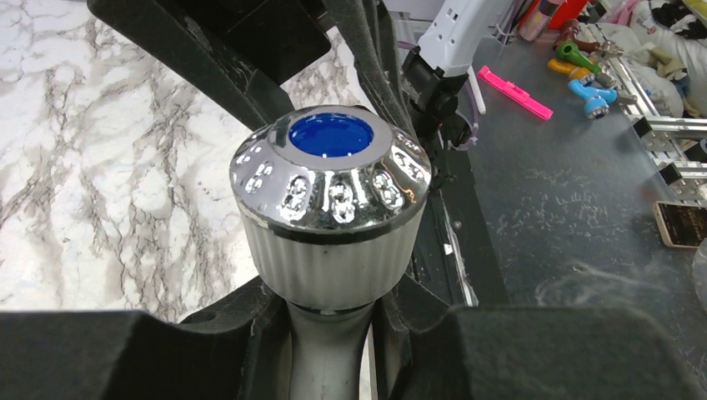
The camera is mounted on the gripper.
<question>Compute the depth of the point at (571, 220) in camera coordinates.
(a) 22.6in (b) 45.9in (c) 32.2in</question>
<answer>a</answer>
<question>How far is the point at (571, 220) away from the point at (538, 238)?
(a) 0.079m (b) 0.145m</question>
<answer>a</answer>
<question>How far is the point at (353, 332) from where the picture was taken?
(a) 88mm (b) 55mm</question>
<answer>a</answer>
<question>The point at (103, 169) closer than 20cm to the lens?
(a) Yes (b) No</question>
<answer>b</answer>
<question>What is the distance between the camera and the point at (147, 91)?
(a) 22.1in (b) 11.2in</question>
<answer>a</answer>
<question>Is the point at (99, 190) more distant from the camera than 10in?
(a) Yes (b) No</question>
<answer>a</answer>
